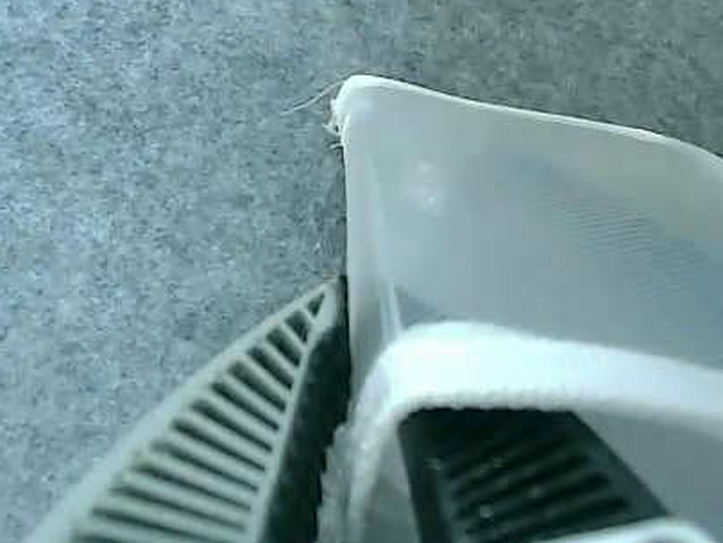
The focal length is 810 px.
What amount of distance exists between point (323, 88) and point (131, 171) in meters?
0.077

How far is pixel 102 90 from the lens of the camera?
0.304 metres

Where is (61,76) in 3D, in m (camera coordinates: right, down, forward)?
(-0.109, -0.071, 0.303)

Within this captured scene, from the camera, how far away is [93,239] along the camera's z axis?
292 millimetres

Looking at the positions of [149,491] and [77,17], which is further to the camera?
[77,17]

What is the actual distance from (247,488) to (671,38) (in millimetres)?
302

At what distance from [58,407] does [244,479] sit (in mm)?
199

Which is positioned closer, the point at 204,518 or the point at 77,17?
the point at 204,518

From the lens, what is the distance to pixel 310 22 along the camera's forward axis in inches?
12.49

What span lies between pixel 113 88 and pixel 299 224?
0.279 feet

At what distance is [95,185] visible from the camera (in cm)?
29.6

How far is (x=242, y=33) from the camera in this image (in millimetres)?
314

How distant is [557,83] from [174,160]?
0.153 meters

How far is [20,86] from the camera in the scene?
29.9cm

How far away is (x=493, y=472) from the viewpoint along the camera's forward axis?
100mm

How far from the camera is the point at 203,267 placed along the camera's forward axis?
29.3 cm

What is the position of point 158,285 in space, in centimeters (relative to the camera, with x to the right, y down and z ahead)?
(-7.0, 0.5, 29.0)

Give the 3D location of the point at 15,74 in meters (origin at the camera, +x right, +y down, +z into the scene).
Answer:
(-0.124, -0.071, 0.300)

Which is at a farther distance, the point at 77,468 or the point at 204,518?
the point at 77,468

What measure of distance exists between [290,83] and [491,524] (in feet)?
0.801

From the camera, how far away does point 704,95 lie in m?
0.326
